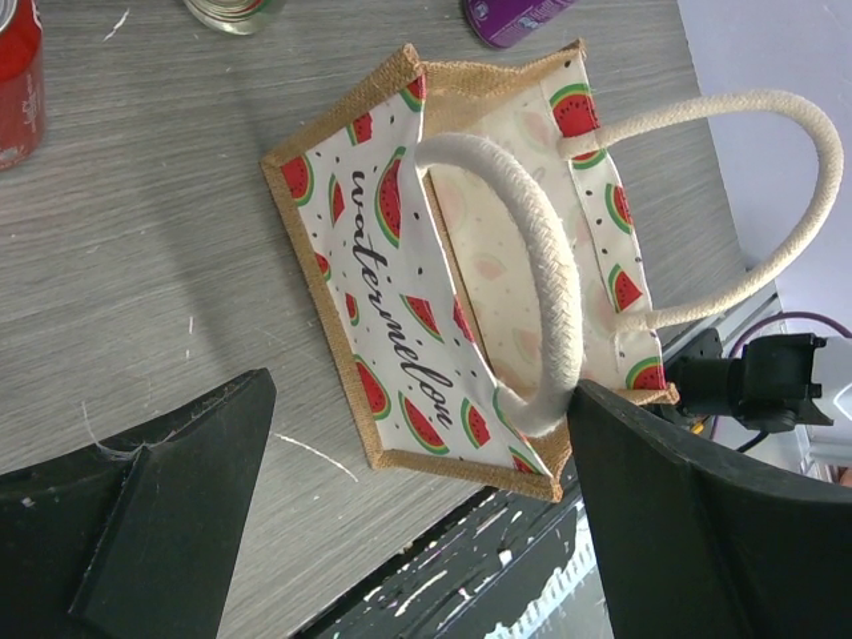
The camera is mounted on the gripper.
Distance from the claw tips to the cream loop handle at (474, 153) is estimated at 67 millimeters.
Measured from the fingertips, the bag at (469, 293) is 269 millimeters away.
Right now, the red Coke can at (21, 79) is 184 millimeters from the gripper tips.
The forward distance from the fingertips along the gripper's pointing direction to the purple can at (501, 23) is 379 millimeters.
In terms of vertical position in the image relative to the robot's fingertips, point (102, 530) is further down.
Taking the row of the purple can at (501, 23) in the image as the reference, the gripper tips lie below it.
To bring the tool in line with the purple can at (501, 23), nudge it right.
